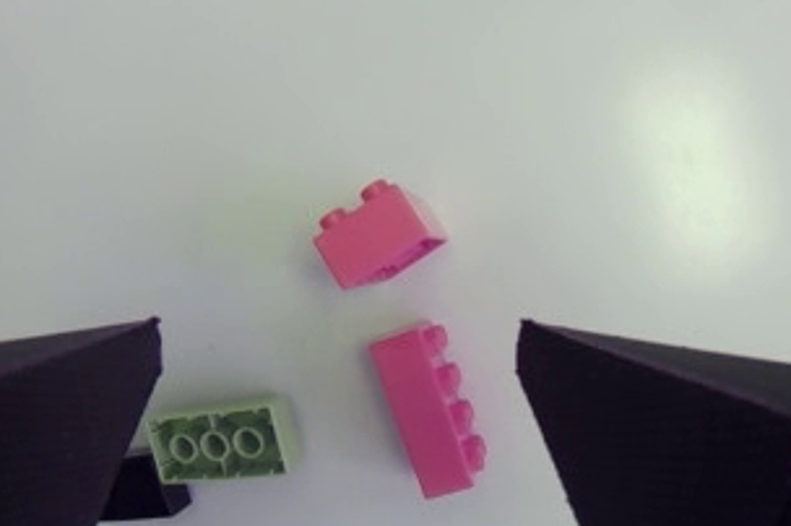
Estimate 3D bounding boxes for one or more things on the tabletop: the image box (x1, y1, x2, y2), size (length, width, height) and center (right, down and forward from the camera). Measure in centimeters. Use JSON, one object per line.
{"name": "green toy brick", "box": [146, 396, 299, 484], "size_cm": [6.8, 3.4, 2.4], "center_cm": [-7.1, 7.7, 24.3]}

